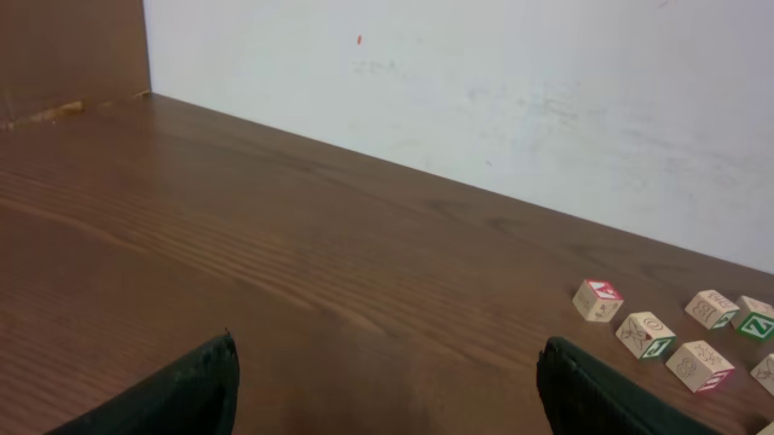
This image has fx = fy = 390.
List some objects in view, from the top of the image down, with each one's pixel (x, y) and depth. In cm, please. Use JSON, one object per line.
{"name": "wooden alphabet block", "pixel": [595, 300], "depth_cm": 38.5}
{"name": "wooden alphabet block", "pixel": [710, 308], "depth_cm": 42.0}
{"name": "wooden alphabet block", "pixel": [642, 334], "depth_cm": 35.5}
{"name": "wooden alphabet block", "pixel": [699, 366], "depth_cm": 33.4}

